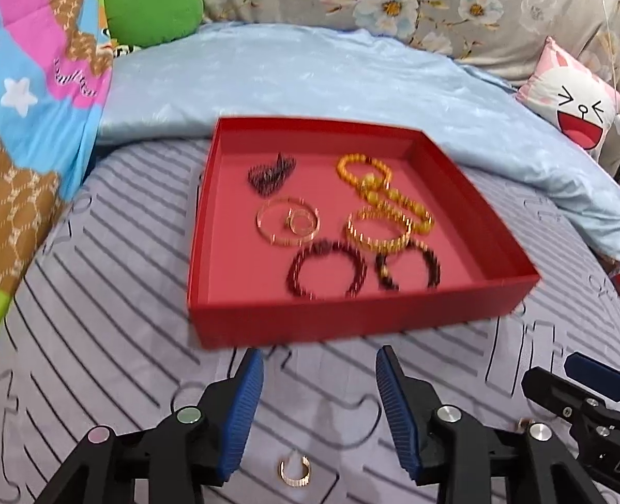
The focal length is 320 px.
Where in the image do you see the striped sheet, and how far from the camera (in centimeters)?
(111, 328), 18.1 centimeters

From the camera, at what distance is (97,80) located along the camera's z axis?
0.384 meters

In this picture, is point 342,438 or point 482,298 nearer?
point 342,438

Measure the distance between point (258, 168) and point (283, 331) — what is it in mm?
197

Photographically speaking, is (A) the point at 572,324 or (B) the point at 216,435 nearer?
(B) the point at 216,435

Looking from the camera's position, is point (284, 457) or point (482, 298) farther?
point (482, 298)

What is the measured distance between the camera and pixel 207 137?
35.8 cm

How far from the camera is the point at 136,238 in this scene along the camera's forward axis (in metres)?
0.240

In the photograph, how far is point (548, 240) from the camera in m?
0.320

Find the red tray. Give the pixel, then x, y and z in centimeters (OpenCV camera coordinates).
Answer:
[359,315], at (2.8, 3.6, 17.8)

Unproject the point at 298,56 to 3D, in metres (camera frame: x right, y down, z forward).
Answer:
(-0.028, -0.438, 0.615)

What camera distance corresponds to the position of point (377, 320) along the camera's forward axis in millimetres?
185

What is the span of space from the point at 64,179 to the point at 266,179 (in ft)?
0.780

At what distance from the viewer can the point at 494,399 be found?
0.177 metres

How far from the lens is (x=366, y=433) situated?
0.159m

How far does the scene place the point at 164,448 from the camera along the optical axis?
0.196ft

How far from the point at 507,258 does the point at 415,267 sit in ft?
0.267

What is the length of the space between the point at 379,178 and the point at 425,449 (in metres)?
0.314

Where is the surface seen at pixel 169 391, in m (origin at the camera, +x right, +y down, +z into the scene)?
(-0.083, 0.081, 0.161)
